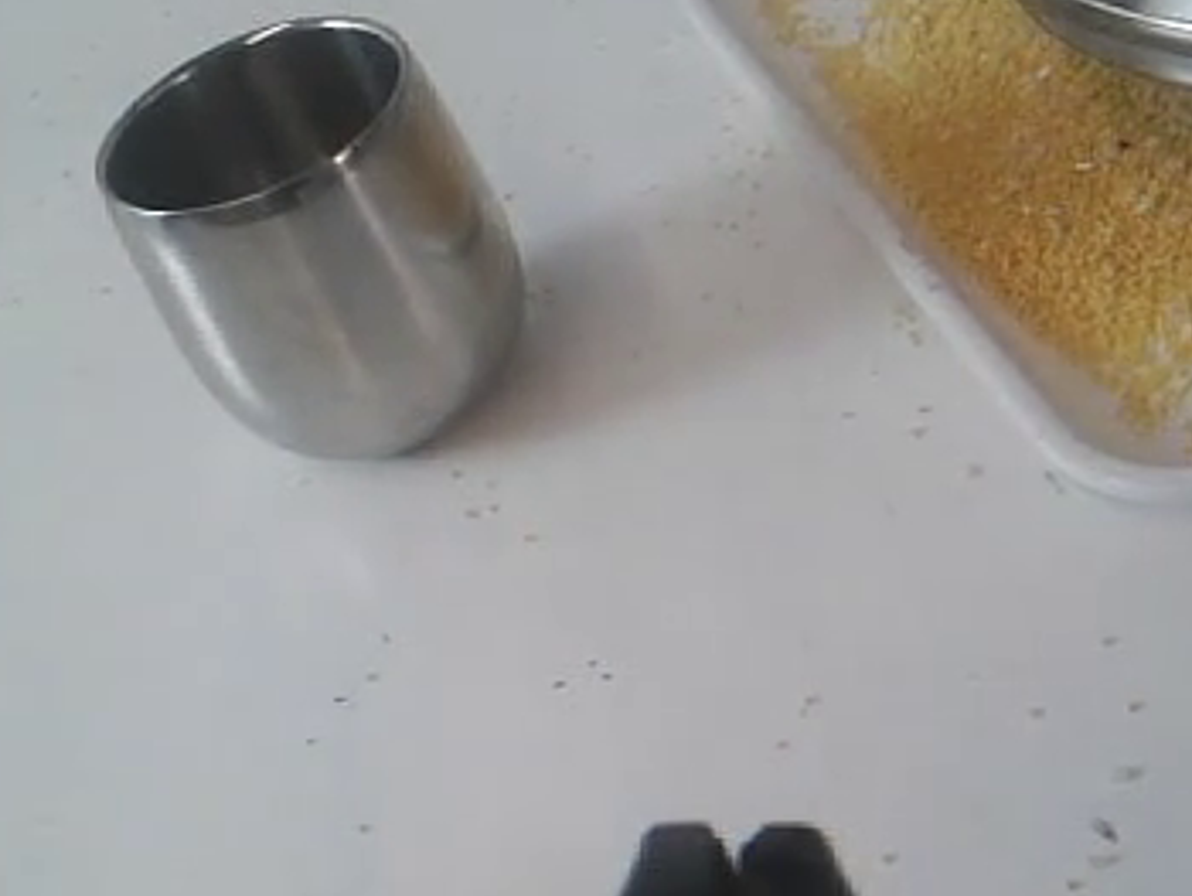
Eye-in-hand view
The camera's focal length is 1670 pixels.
Q1. How wide does the cup measure?
A1. around 6.9 cm

